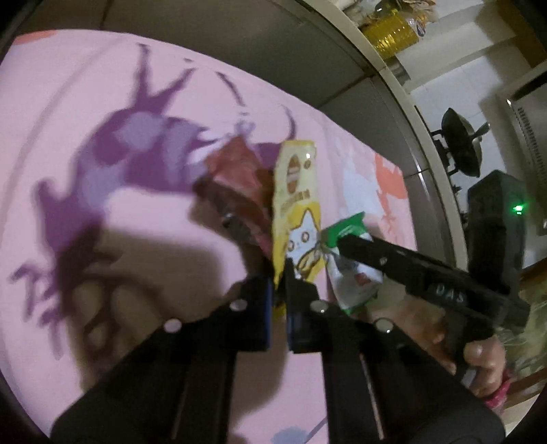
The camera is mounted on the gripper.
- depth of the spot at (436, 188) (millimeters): 513
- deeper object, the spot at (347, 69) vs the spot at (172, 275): spot at (347, 69)
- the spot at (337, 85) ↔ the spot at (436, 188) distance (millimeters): 474
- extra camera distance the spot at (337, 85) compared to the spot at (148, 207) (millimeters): 515
